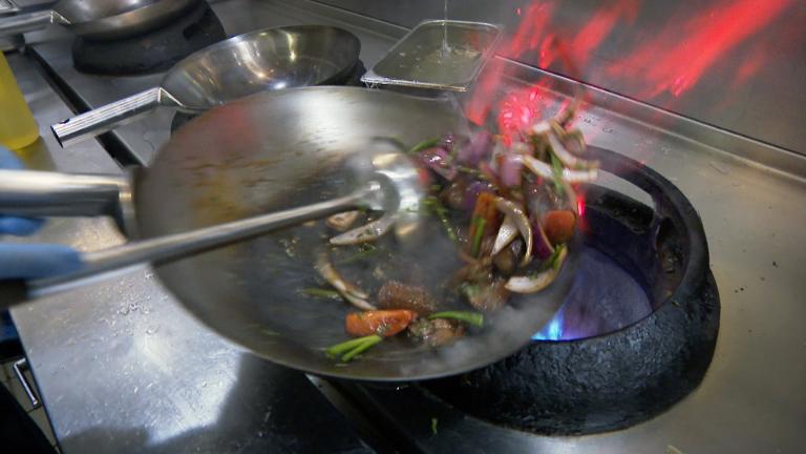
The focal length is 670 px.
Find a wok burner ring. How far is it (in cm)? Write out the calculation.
Location: (628, 351)
Edges: (529, 431), (697, 214)
Size in the image = √((697 − 529)² + (431 − 214)²) = 274 px
True size ≈ 23.0 cm
Distance = focal length × true size / size in the image = 670 × 23.0 / 274 = 56.2 cm
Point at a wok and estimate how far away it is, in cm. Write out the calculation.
Location: (230, 76)
Edges: (51, 128), (356, 38)
Size in the image = √((356 − 51)² + (128 − 38)²) = 318 px
True size ≈ 52.0 cm
Distance = focal length × true size / size in the image = 670 × 52.0 / 318 = 109.6 cm
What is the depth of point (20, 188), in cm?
45.5
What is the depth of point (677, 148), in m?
0.893
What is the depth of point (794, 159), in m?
0.818
